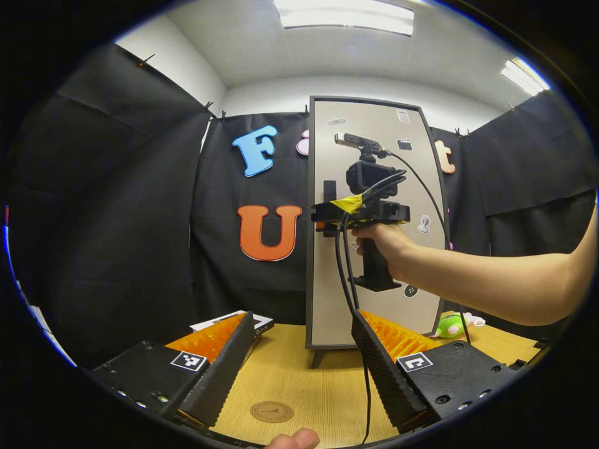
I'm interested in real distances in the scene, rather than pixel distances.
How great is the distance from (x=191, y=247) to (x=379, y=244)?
3.081 feet

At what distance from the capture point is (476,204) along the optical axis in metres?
0.87

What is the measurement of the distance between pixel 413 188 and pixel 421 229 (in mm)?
123

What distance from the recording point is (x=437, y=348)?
0.07 m

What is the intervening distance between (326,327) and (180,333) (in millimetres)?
804

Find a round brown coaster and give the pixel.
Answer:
(272,412)

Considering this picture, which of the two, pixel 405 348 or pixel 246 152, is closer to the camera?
pixel 405 348

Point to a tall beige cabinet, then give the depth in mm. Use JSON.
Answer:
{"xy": [410, 189], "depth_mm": 458}

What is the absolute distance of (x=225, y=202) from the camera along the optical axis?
96.5cm

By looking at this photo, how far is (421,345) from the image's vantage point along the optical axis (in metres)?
0.08

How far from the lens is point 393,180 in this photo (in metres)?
0.28

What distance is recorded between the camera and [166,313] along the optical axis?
700 mm

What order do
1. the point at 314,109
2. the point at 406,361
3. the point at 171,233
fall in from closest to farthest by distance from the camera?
the point at 406,361 < the point at 314,109 < the point at 171,233

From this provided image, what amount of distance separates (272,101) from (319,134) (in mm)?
1412

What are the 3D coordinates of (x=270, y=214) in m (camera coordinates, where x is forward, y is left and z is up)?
(0.937, 0.138, 0.052)

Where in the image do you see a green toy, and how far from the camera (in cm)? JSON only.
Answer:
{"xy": [452, 323], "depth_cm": 44.5}

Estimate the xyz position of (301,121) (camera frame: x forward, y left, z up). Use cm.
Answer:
(109.0, -0.5, 72.2)

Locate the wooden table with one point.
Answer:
(317, 381)

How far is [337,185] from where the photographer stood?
475 millimetres

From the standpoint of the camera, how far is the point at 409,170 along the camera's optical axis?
0.46 m

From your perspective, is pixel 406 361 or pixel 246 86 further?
pixel 246 86
